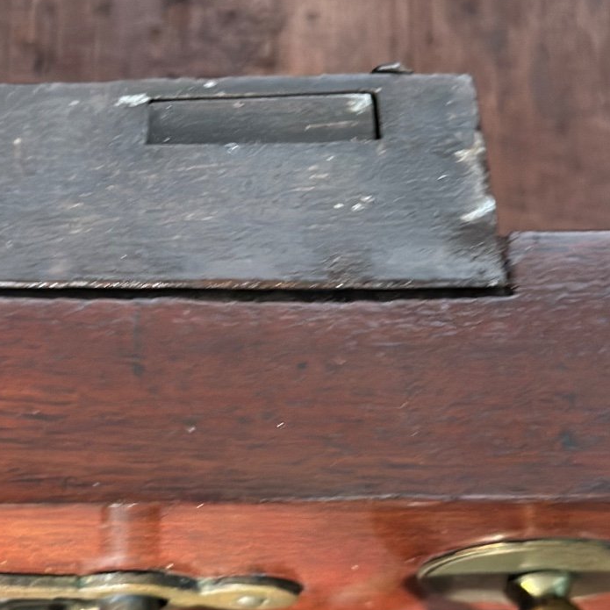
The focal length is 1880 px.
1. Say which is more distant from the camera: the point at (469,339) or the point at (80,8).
It would be the point at (80,8).
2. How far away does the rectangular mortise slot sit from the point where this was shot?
The depth is 212 mm.
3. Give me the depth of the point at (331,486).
191 mm from the camera.
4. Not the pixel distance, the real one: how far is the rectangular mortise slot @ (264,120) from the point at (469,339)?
Approximately 36 mm.
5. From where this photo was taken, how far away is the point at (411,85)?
The depth is 213 mm.
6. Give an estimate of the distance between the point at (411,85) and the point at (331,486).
roughly 50 mm
